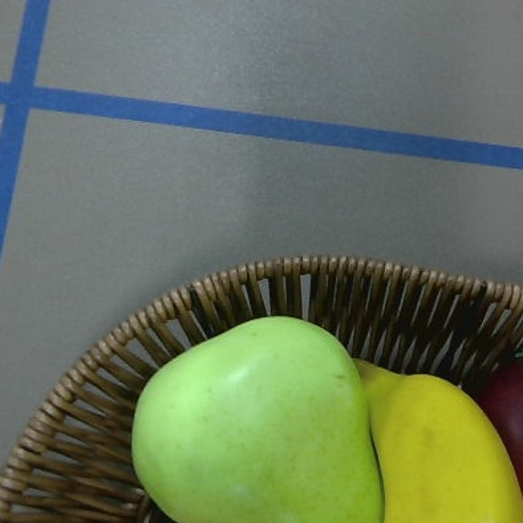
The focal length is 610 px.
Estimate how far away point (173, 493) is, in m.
0.172
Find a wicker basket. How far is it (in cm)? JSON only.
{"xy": [67, 510], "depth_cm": 21.0}
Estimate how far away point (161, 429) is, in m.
0.171
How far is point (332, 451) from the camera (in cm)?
17.3
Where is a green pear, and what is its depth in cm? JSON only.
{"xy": [252, 446], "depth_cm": 17.0}
